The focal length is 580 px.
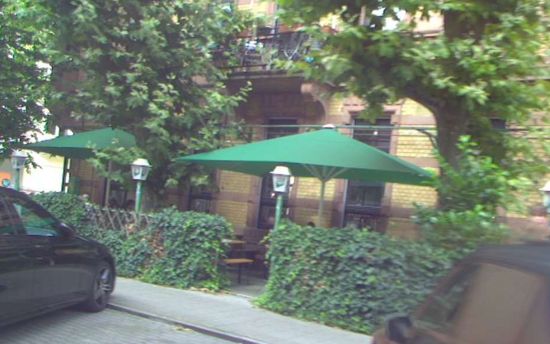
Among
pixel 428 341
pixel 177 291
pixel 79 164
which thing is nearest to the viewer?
pixel 428 341

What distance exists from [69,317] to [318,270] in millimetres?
3402

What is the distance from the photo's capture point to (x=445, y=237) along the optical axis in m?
7.01

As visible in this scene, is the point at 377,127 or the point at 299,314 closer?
the point at 299,314

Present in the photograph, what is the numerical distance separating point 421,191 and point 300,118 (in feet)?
11.2

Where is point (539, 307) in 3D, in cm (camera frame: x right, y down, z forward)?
(115, 56, 242)

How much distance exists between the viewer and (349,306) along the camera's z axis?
767cm

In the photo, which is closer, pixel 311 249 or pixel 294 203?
pixel 311 249

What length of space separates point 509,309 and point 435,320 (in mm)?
707

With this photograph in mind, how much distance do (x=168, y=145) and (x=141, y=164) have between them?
1083 mm

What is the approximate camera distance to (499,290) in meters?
2.78

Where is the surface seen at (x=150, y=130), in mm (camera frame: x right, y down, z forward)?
(-2507, -772, 12034)

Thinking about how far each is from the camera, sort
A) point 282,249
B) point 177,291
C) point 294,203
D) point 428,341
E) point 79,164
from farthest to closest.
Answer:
point 79,164
point 294,203
point 177,291
point 282,249
point 428,341

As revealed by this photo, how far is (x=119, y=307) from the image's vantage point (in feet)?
25.3

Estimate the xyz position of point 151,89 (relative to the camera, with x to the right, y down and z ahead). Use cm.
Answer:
(-235, -148, 1144)

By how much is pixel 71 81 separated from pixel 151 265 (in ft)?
25.7

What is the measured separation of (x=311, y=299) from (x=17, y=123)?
33.2ft

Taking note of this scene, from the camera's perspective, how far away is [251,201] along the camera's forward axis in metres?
14.2

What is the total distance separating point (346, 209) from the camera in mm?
12804

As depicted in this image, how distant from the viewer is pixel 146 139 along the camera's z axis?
11801 millimetres

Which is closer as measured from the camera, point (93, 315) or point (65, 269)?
point (65, 269)

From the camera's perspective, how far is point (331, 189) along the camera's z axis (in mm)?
12940

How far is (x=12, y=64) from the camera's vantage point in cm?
1694
